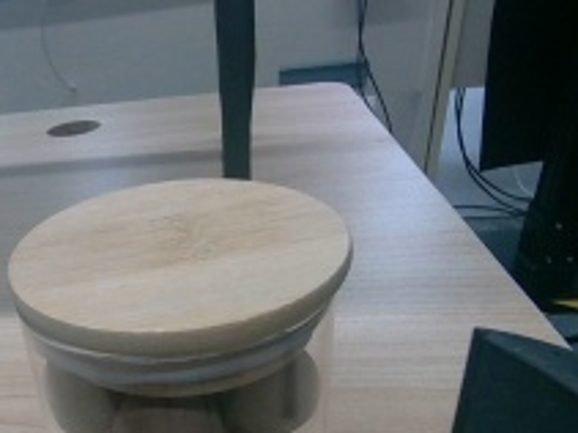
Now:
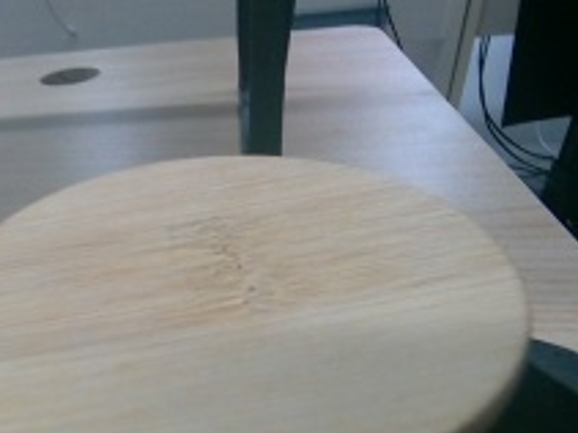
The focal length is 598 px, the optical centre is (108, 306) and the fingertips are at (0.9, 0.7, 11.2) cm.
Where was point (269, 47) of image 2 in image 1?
[236, 87]
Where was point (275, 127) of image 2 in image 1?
[244, 164]
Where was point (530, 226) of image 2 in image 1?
[458, 245]
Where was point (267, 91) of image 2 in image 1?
[237, 134]
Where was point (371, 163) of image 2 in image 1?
[332, 191]
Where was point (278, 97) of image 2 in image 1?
[245, 138]
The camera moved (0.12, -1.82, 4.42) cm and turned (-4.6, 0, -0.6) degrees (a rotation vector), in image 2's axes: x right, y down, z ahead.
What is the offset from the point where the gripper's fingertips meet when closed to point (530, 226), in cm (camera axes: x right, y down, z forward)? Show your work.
In image 1: (458, 245)
Lens distortion: small
Corrected for the turn = (458, 245) rotated by (4.6, 0, 0.6) degrees = (463, 200)
Shift in x = 463 − 530 = -67 px
Pixels from centre = 463 − 108 = 355 px
Depth = (focal length × move right − pixels from centre × move ahead) / shift = (598 × 0.12 − 355 × 4.42) / (-67) = (71.76 − 1569.1) / (-67) = -1497.34 / (-67) = 22.3 cm
Right of the camera ≈ 15.9 cm
Down from the camera ≈ -3.0 cm
Offset = (right, down, depth) − fingertips = (15.9, -3.0, 22.3) − (0.9, 0.7, 11.2) = (15.0, -3.7, 11.1) cm
Would closing now pinch that exact spot? no
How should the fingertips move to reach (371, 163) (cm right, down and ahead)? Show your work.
In image 1: (332, 191)
Lens distortion: small
Corrected for the turn = (332, 191) rotated by (4.6, 0, 0.6) degrees = (338, 143)
Shift in x = 338 − 371 = -33 px
Pixels from centre = 338 − 108 = 230 px
Depth = (focal length × move right − pixels from centre × move ahead) / shift = (598 × 0.12 − 230 × 4.42) / (-33) = (71.76 − 1016.6) / (-33) = -944.84 / (-33) = 28.6 cm
Right of the camera = (x − centre x) × depth / focal length = (371 − 108) × 28.6 / 598 = 12.6 cm
Down from the camera = (y − centre y) × depth / focal length = (163 − 306) × 28.6 / 598 = -6.8 cm
Offset = (right, down, depth) − fingertips = (12.6, -6.8, 28.6) − (0.9, 0.7, 11.2) = (11.7, -7.5, 17.4) cm
Would closing now pinch that exact spot? no
